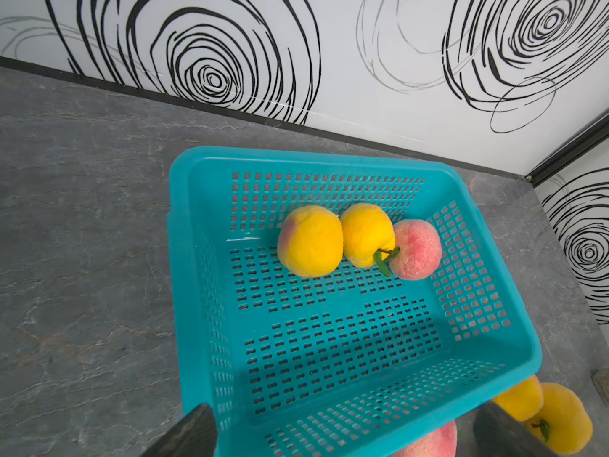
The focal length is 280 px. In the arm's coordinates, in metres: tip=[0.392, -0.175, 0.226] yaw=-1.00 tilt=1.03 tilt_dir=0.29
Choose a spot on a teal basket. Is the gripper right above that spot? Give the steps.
Teal basket: pixel (507, 332)
Going straight down, the gripper lands at: (250, 418)
Offset right in the image ~ 0.275 m
Offset up in the image ~ 0.084 m
Image right, in the arm's axes = (cos(yaw), sin(yaw)) = (cos(-1.00), sin(-1.00)) = (0.540, -0.841)
Image up, in the arm's axes = (-sin(yaw), cos(yaw)) = (0.841, 0.540)
Move = offset right * image right + offset up * image up = 0.275 * (0.540, -0.841) + 0.084 * (0.841, 0.540) = (0.219, -0.186) m
Target = tip + move = (0.392, -0.175) + (0.219, -0.186) = (0.611, -0.361) m
Length of the move = sqrt(0.219**2 + (-0.186)**2) = 0.287 m
Lined up (within 0.02 m)? 0.287 >= 0.02, so no
